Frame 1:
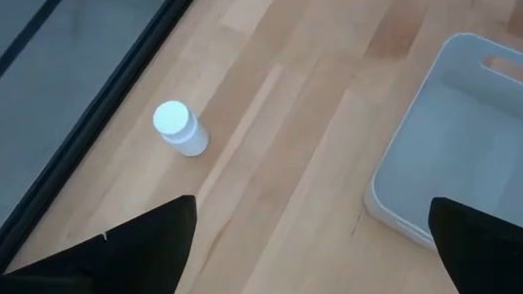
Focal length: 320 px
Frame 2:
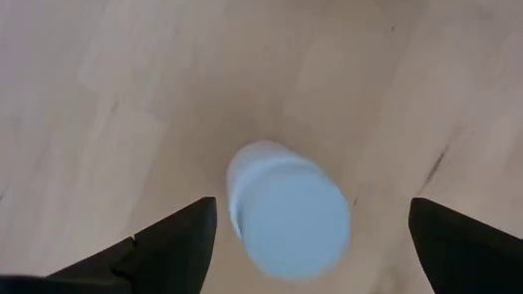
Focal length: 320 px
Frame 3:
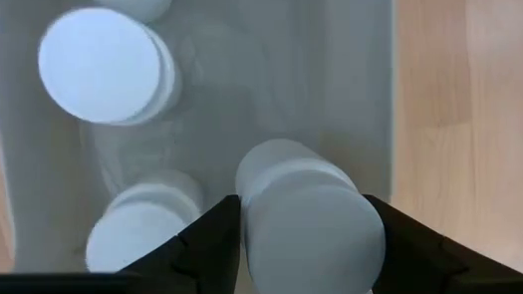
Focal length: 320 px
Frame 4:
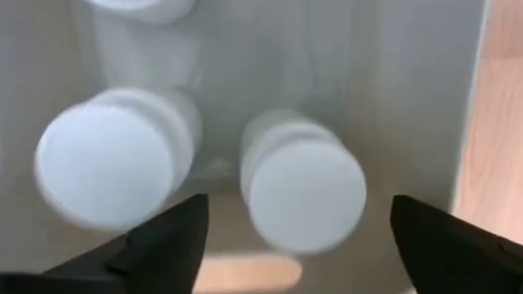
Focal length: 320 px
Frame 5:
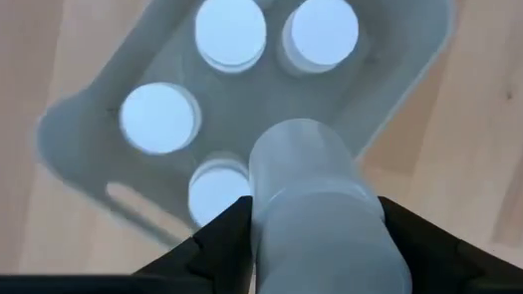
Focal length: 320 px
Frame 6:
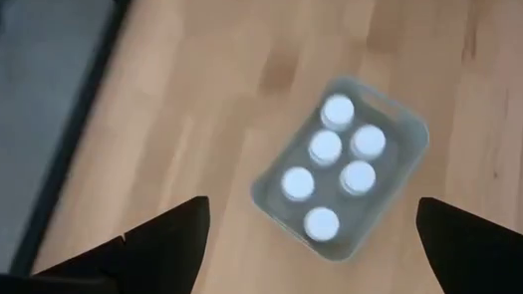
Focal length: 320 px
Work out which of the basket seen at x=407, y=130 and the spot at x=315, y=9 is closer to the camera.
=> The closer one is the basket seen at x=407, y=130.
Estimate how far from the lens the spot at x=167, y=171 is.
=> Its depth is about 47.2cm.
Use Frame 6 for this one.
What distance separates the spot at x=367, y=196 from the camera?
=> Around 43.4cm.
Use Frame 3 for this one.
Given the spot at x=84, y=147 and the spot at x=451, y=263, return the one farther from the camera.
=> Farther: the spot at x=84, y=147
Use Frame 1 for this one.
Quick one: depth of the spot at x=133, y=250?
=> Somewhere near 7.3cm.
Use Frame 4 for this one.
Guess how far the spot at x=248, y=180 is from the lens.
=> I'd estimate 10.0cm.
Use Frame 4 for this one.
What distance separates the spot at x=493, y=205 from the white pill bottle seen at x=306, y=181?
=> About 15.5cm apart.
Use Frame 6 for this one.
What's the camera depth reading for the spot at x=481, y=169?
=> That's 43.1cm.
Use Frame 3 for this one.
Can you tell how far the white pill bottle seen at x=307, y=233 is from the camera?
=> The depth is 8.0cm.
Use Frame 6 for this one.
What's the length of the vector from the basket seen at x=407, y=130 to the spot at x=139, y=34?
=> ~44.2cm
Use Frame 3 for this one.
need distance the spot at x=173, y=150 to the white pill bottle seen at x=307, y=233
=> About 12.4cm.
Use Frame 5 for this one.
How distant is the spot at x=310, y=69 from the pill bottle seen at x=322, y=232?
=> Around 13.2cm, point to point.
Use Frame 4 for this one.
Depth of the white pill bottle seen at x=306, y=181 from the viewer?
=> Somewhere near 9.5cm.
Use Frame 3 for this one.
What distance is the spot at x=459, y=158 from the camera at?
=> It's about 20.7cm away.
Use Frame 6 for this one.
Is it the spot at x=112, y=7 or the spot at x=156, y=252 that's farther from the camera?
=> Farther: the spot at x=112, y=7
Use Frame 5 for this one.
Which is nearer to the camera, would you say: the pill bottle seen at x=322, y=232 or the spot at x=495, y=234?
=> The pill bottle seen at x=322, y=232 sits closer.
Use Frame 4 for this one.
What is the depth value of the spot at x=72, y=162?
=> Around 9.1cm.
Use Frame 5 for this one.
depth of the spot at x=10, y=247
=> Close to 24.2cm.
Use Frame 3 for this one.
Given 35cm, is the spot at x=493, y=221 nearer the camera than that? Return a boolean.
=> true
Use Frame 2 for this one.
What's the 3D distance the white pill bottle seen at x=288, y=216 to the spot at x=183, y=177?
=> About 8.2cm, straight-line.
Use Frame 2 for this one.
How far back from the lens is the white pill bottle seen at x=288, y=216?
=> I'd estimate 10.2cm.
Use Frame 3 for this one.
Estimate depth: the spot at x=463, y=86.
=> 20.3cm or so.
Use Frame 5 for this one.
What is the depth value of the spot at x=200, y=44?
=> Close to 17.2cm.
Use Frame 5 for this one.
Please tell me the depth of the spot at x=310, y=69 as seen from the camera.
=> Roughly 18.7cm from the viewpoint.
